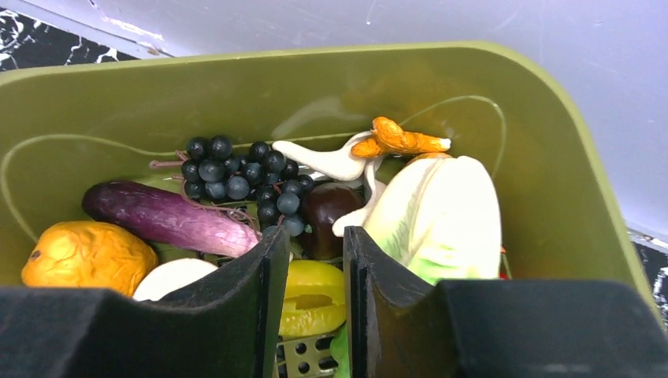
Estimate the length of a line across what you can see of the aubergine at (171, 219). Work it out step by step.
Actual size: about 4.1 cm
Opposite edges: (165, 243), (178, 194)
Size in the image = sqrt((178 - 165)^2 + (243 - 194)^2) = 51 px
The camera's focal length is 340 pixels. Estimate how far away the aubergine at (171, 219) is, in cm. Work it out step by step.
Depth = focal length * actual size / size in the image = 340 * 4.1 / 51 = 27.3 cm
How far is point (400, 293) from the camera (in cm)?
7.4
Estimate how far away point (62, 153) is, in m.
0.23
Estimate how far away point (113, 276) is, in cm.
23.3
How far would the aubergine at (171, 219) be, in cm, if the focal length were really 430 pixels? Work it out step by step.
Depth = focal length * actual size / size in the image = 430 * 4.1 / 51 = 34.6 cm
